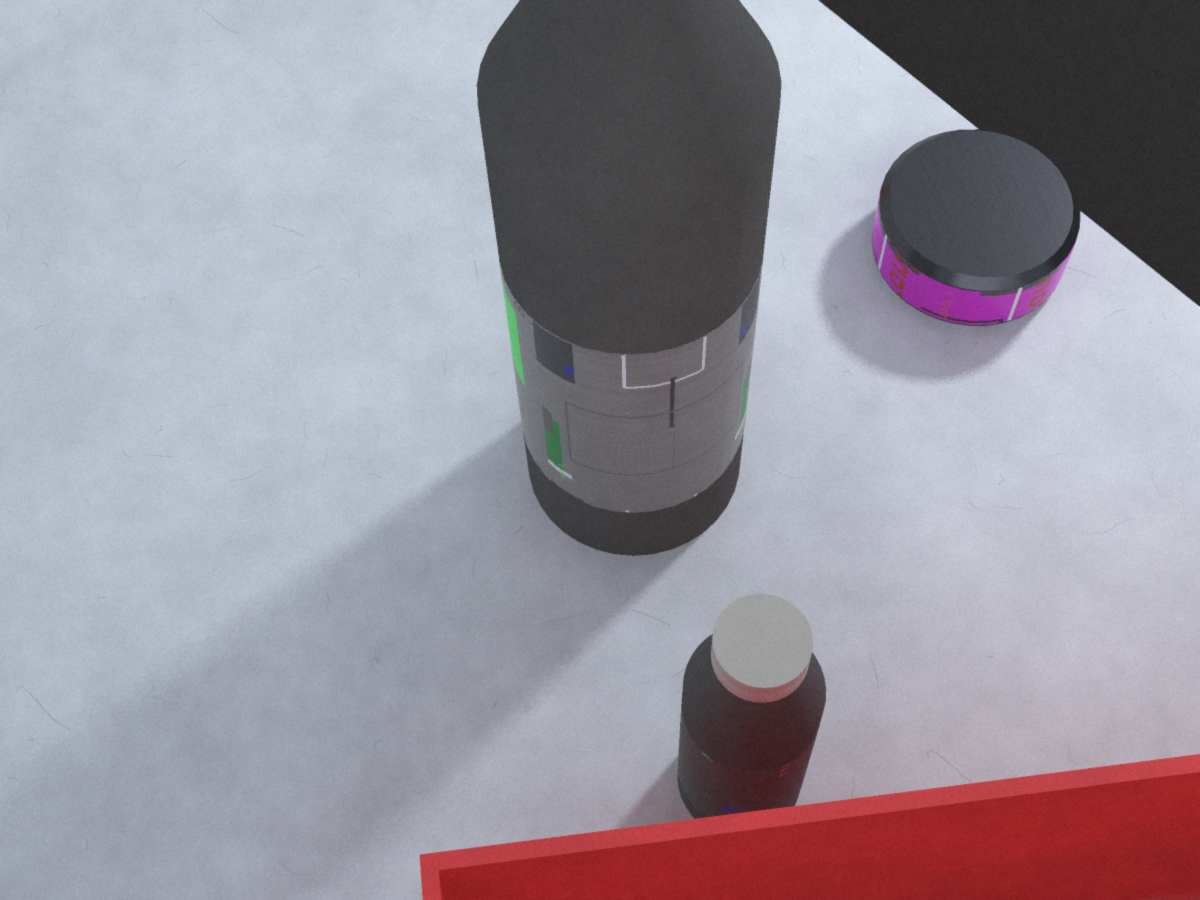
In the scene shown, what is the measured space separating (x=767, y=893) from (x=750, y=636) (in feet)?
0.268

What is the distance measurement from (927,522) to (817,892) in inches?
7.75

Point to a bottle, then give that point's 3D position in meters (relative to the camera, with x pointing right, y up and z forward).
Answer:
(749, 710), at (0.046, -0.080, 0.495)

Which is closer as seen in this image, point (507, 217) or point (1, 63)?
point (507, 217)

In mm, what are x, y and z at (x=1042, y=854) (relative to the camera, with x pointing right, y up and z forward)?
(136, -124, 496)

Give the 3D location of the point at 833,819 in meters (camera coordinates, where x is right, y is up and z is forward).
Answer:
(0.062, -0.098, 0.428)

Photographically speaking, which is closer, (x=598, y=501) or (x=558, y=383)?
(x=558, y=383)

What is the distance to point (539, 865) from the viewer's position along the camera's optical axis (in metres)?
0.433

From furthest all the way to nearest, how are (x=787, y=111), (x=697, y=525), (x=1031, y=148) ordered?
1. (x=787, y=111)
2. (x=1031, y=148)
3. (x=697, y=525)

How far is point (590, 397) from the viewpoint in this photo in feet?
1.783

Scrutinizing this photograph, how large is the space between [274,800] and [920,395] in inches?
12.19

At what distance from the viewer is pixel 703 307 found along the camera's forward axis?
19.76 inches

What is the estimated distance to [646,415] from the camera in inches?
21.66

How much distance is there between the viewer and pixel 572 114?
1.427 ft

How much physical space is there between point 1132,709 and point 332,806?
0.305 m

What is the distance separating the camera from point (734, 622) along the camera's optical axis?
48.6cm

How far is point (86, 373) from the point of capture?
2.291 ft

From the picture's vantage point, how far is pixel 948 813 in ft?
1.435
